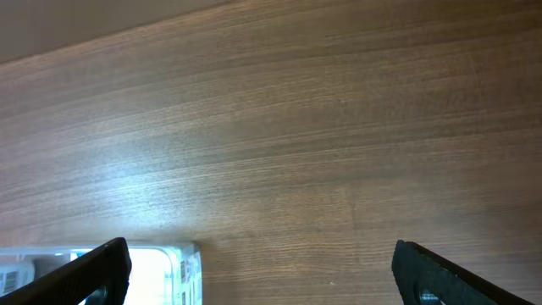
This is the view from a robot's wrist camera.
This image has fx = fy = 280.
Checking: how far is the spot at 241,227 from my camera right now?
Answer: ~35.3cm
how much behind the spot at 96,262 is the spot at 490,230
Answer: ~23.0cm
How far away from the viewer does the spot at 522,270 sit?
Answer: ~29.5cm
